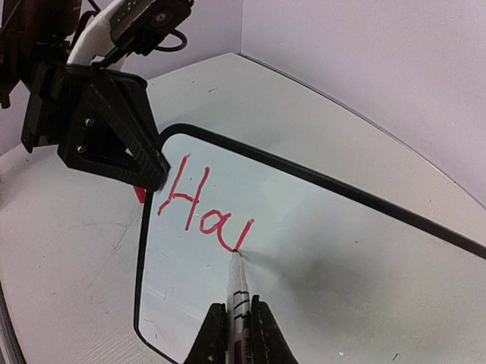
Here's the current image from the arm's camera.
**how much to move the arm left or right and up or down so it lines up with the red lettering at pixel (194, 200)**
Needs 2.7 cm left and 1.1 cm up to point at the red lettering at pixel (194, 200).

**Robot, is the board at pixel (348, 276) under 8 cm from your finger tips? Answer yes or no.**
yes

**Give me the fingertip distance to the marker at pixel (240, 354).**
Distance is 3.2 cm.

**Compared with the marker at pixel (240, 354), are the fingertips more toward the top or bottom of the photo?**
The fingertips are closer to the top edge than the marker at pixel (240, 354).

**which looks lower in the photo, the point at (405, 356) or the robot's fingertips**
The point at (405, 356) is lower in the photo.

